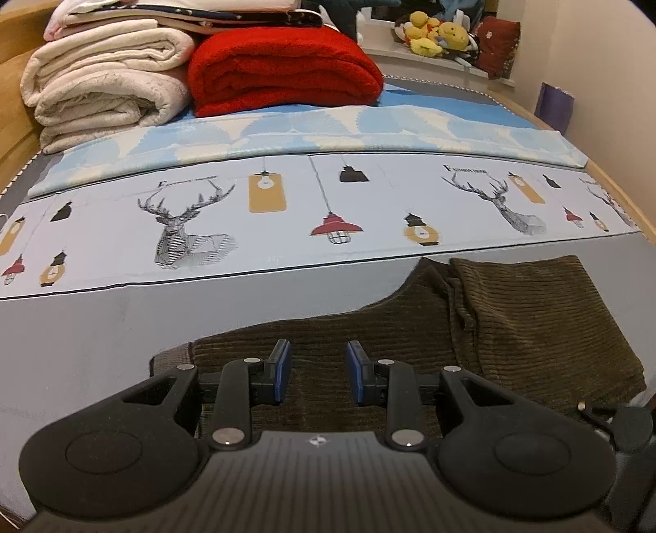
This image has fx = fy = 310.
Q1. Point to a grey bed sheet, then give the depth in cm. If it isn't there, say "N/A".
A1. (82, 328), 30 cm

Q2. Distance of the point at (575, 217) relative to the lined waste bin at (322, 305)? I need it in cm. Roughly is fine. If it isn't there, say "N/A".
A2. N/A

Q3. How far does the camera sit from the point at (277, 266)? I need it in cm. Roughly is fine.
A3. 40 cm

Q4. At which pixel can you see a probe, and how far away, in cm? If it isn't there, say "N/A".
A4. N/A

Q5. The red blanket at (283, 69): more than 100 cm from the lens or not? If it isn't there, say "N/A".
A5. Nope

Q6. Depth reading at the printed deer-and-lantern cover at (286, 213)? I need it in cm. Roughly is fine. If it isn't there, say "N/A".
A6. 47 cm

